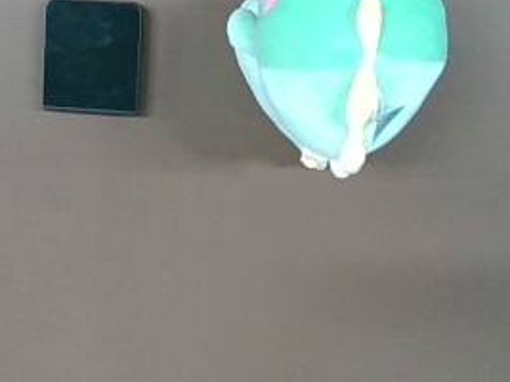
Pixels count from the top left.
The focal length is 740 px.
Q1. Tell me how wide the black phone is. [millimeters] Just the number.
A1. 74

